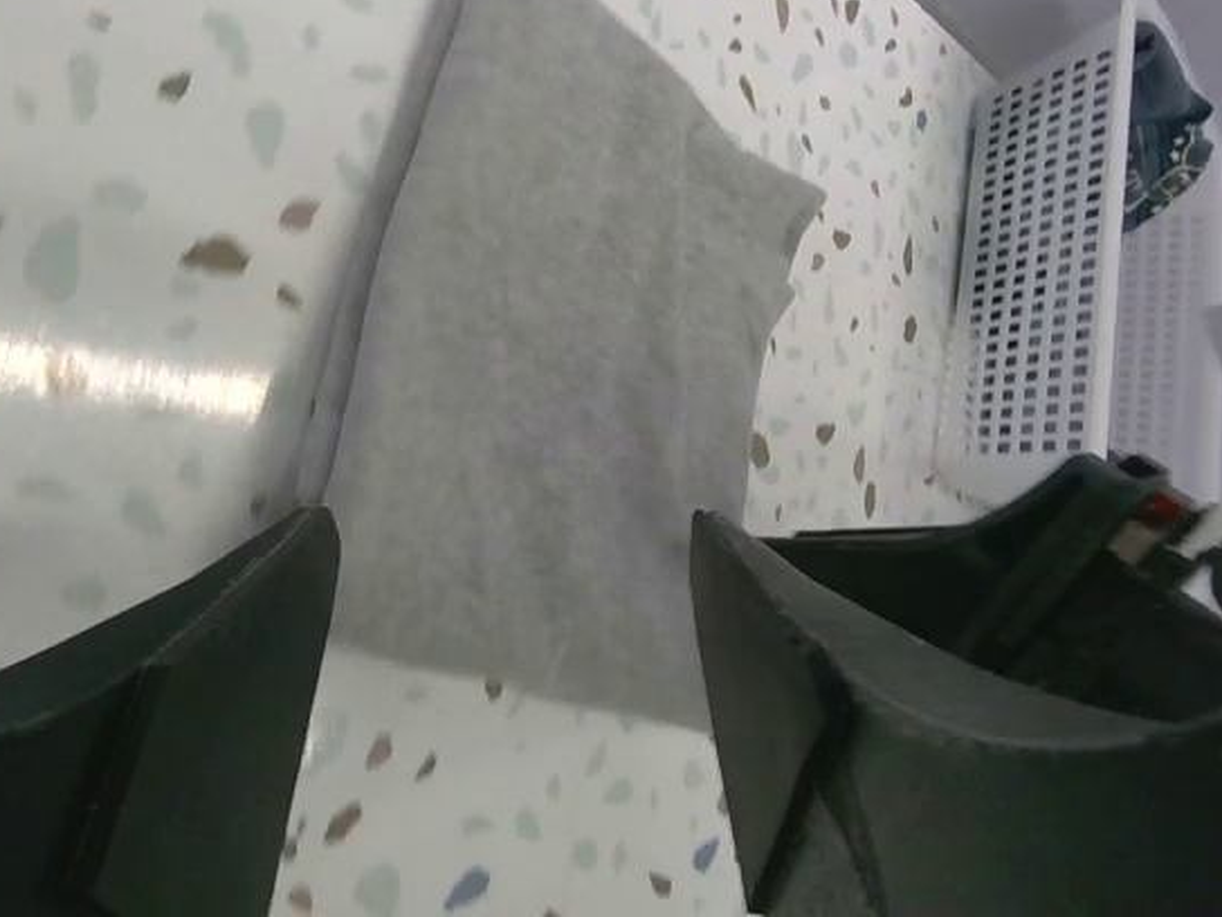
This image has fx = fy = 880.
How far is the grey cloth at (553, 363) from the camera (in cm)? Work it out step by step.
Physical size ≈ 25.3 cm
Endpoints: (485, 674), (626, 33)
Size in the image = sqrt((626 - 485)^2 + (674 - 33)^2) = 656 px
Depth = focal length * physical size / size in the image = 880 * 25.3 / 656 = 33.9 cm
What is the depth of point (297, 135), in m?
0.265
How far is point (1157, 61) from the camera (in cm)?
54.7
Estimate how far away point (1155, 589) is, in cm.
20.5
